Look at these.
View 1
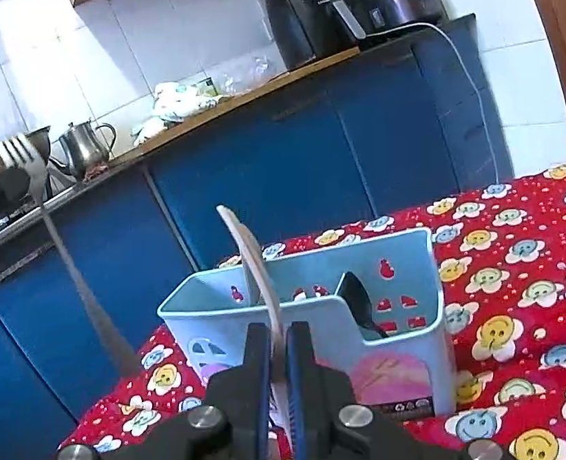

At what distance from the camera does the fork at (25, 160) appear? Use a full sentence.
In this image, the depth of the fork at (25, 160) is roughly 9 inches.

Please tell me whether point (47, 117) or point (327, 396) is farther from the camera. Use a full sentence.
Between point (47, 117) and point (327, 396), the more distant from the lens is point (47, 117).

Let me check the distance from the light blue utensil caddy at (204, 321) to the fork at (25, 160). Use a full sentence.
The fork at (25, 160) lies at a distance from the light blue utensil caddy at (204, 321) of about 6 inches.

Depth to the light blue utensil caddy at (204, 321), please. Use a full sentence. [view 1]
The distance between the lens and the light blue utensil caddy at (204, 321) is 11 inches.

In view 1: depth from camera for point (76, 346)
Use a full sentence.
The scene depth at point (76, 346) is 28 inches.

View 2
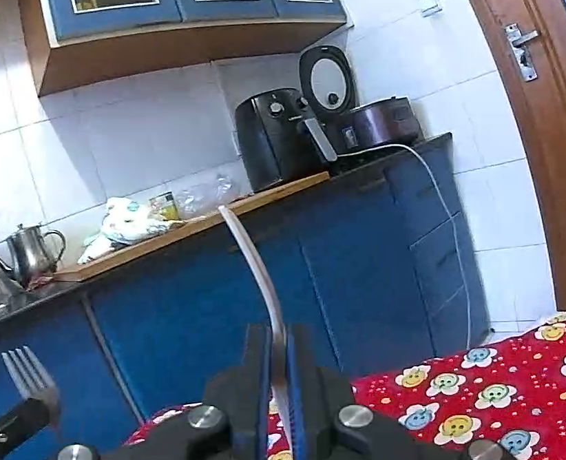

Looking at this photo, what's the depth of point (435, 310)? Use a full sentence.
Point (435, 310) has a depth from the camera of 49 inches.

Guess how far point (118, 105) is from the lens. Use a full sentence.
Looking through the camera, point (118, 105) is about 48 inches away.

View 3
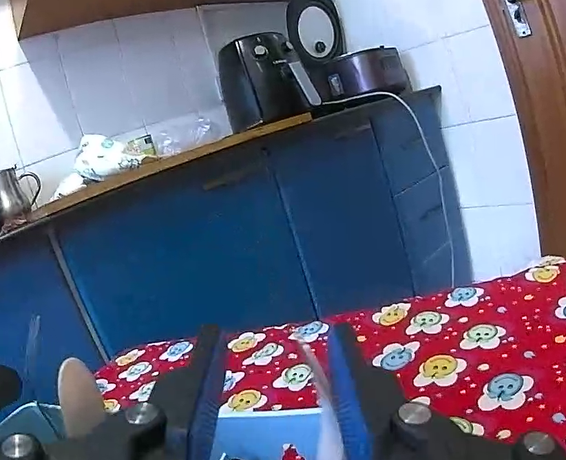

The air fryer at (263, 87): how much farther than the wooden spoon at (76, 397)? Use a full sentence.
Taking the wooden spoon at (76, 397) as the reference, the air fryer at (263, 87) is farther away by 38 inches.

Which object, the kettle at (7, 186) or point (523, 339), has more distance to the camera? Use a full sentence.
Seen from the camera, of the kettle at (7, 186) and point (523, 339) the further one is the kettle at (7, 186).

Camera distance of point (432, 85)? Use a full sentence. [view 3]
The camera is separated from point (432, 85) by 53 inches.

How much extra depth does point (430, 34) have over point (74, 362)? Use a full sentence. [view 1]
Behind point (74, 362), at a greater camera distance, sits point (430, 34), by 18 inches.

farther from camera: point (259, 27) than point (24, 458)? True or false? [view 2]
true

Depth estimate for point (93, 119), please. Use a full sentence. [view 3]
The depth of point (93, 119) is 44 inches.

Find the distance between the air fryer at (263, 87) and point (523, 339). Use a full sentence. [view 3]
A string stretched from the air fryer at (263, 87) to point (523, 339) would measure 39 inches.

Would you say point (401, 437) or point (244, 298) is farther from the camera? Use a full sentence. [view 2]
Comparing how far point (401, 437) and point (244, 298) are from the camera, the farther is point (244, 298).

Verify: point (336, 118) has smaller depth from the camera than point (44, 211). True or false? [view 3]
false

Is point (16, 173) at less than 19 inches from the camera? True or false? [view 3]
false

